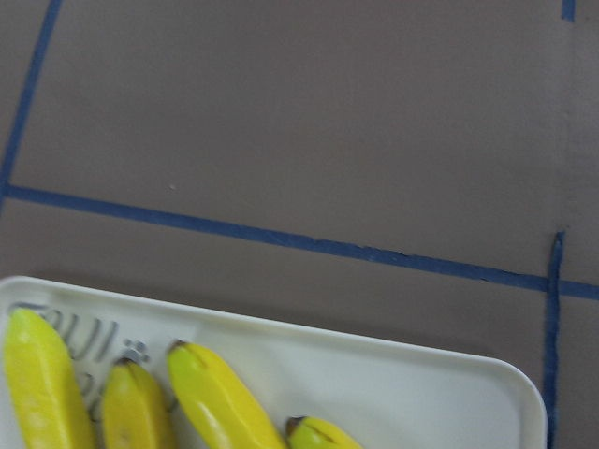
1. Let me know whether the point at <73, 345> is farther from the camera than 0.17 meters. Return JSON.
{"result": true}
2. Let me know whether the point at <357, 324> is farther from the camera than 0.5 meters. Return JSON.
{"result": false}
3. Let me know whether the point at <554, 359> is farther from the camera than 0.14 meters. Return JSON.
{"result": true}
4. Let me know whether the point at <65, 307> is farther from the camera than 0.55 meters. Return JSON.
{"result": false}
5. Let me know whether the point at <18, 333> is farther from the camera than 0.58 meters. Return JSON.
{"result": false}
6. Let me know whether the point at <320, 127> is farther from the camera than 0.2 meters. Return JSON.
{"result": true}
